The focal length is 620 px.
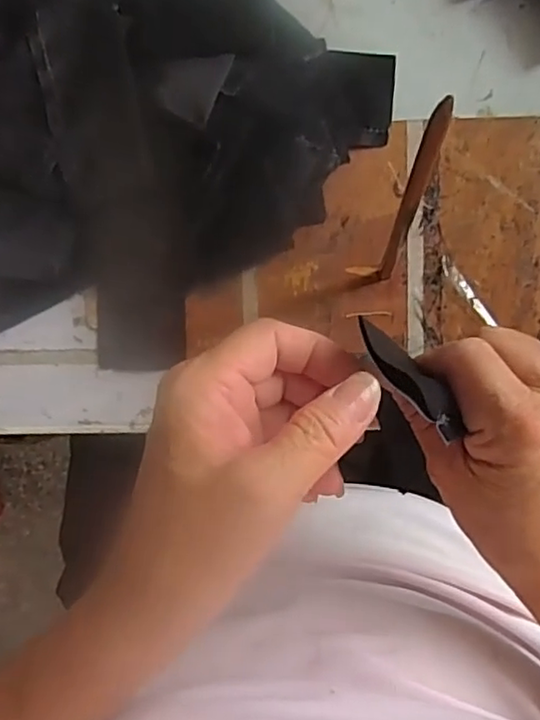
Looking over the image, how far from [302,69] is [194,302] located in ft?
0.480

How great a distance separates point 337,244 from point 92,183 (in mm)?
150

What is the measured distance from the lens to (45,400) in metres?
0.401

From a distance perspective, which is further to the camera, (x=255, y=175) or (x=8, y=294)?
(x=8, y=294)

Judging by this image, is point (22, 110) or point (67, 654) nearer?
point (67, 654)

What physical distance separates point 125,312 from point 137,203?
2.61 inches

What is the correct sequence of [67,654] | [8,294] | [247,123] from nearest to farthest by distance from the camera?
[67,654], [247,123], [8,294]

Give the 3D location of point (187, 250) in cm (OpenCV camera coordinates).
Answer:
(-4.7, -6.3, 36.4)

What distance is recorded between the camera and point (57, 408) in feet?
1.312

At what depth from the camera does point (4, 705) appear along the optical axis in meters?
0.205

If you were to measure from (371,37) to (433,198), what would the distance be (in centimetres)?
10.4

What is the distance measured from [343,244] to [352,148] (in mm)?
55

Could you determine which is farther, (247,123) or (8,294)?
(8,294)

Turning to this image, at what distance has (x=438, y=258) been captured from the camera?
36.1 cm

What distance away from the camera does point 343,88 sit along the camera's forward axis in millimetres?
358

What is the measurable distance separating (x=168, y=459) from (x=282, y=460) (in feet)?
0.118

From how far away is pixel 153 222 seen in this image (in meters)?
0.370

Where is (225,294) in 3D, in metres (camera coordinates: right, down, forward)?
(-0.026, -0.039, 0.373)

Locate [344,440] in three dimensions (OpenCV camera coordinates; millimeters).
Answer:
(24, 26, 195)

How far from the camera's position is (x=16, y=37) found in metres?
0.385

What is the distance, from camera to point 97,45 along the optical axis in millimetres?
378

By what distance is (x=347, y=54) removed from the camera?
14.12 inches

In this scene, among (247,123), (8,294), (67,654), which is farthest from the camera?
(8,294)
